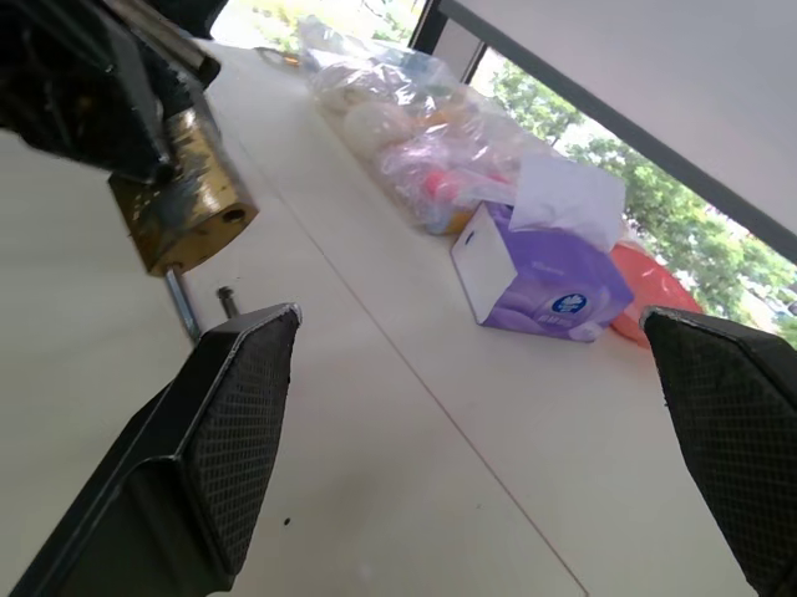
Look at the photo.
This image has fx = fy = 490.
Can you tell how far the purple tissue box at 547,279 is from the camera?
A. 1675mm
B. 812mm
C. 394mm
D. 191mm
C
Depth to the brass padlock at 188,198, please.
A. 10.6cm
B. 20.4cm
A
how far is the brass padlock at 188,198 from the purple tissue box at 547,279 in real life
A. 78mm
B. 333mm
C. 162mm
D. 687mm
B
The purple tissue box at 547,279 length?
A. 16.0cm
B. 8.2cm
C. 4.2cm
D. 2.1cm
A
